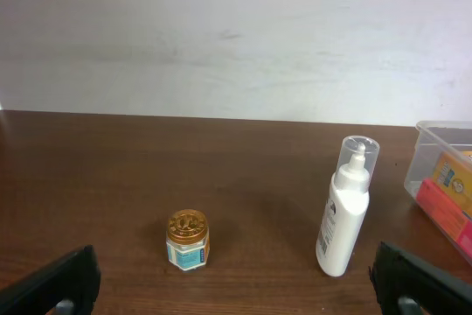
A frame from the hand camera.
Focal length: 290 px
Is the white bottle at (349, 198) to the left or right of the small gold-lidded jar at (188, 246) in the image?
Right
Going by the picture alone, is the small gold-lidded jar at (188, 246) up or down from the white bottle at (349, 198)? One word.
Down
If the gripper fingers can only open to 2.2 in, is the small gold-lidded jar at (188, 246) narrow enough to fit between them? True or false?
True
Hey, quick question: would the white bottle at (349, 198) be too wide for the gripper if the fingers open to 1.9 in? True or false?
False
